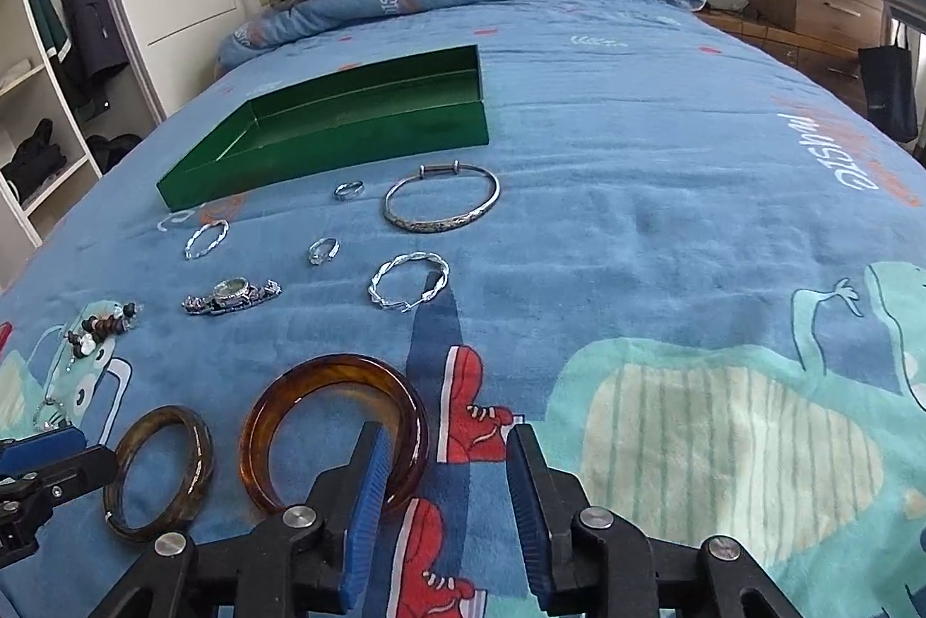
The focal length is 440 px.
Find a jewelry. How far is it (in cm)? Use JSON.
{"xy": [450, 223], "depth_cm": 23.2}
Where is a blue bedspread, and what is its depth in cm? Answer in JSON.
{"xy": [733, 309], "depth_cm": 15.9}
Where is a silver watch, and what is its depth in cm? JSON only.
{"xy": [234, 293], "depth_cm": 23.2}
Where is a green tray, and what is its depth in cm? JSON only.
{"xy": [258, 156], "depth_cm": 30.5}
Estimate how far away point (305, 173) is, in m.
0.317
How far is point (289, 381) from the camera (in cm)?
17.2
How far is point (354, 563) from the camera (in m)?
0.066
